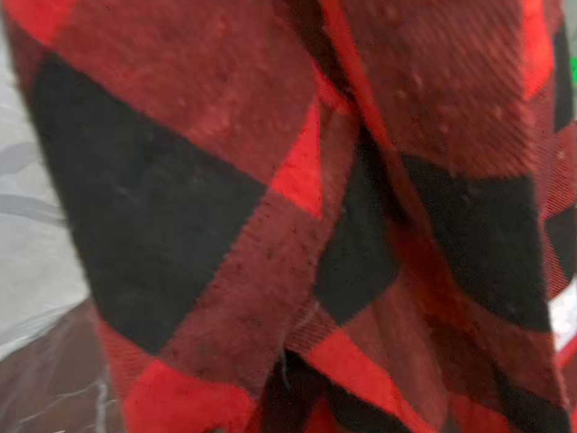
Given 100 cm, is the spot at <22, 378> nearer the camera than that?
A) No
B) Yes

B

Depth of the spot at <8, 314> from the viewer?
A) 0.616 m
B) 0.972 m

A

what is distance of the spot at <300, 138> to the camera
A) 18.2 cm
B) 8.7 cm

B

